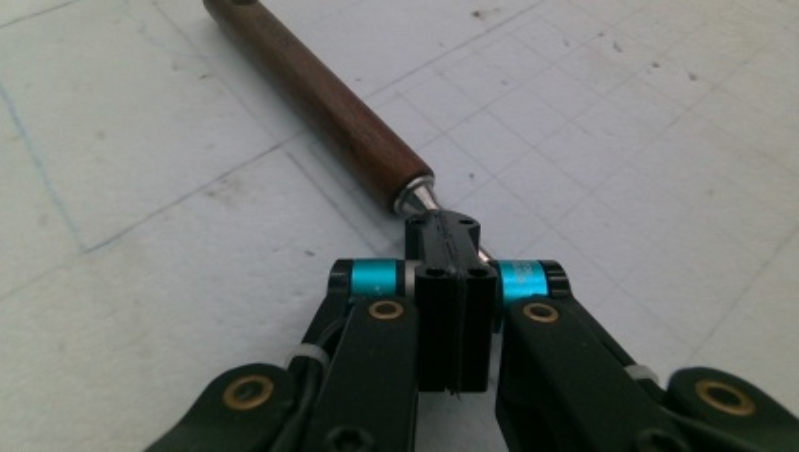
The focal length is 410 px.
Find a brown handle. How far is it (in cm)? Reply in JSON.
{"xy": [387, 164], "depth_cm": 9.9}
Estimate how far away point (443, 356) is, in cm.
7.7
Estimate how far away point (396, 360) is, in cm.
5.8
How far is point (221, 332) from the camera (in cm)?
10.5
